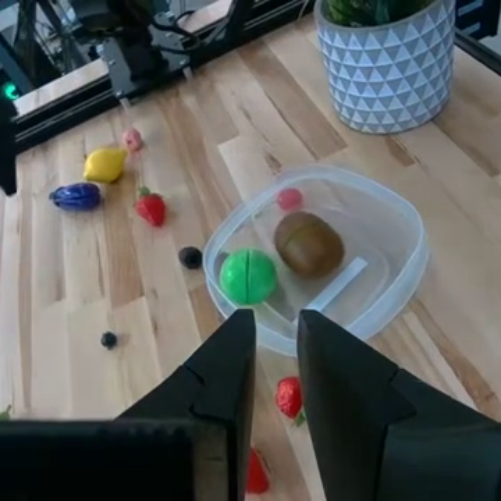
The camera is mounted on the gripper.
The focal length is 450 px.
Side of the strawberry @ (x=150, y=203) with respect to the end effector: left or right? left
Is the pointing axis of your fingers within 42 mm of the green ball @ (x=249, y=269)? No.
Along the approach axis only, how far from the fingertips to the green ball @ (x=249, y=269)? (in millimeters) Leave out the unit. 255
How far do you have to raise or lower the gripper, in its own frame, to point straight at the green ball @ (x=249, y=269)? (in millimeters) 85 down
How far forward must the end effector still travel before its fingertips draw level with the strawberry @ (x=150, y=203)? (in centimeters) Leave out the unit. 40
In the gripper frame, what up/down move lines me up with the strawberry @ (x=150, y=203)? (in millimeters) 63 down
